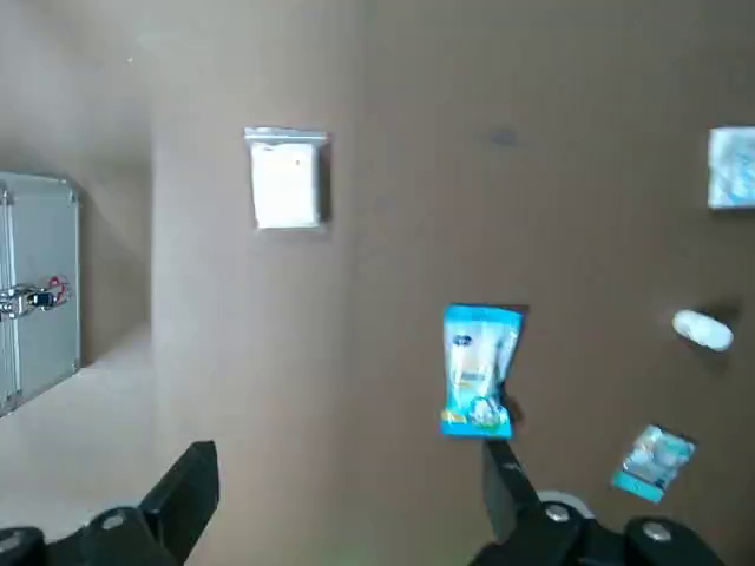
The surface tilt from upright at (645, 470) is 84°.
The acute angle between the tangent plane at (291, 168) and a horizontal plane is 4°.
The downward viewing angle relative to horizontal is 78°.
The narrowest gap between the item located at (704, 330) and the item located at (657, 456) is 129 mm.
